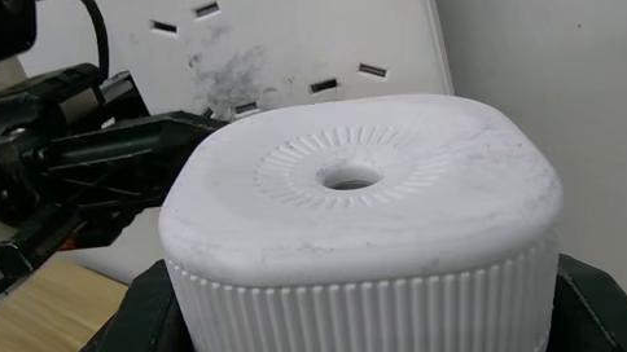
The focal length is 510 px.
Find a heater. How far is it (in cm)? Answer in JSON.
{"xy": [360, 284], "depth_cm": 5.9}
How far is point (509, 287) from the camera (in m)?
0.062
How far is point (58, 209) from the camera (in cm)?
18.1
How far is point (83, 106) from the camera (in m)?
0.189
